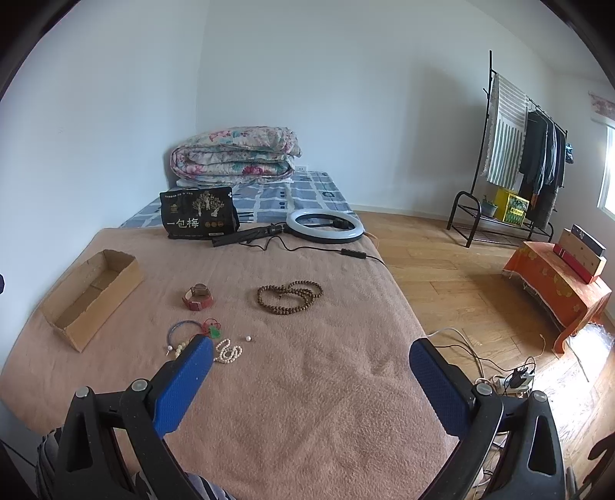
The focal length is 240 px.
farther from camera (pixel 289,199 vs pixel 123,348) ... pixel 289,199
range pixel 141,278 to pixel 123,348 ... 20.4 cm
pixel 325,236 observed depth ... 66.6 cm
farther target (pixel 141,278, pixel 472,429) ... pixel 141,278
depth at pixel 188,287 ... 46.8 cm
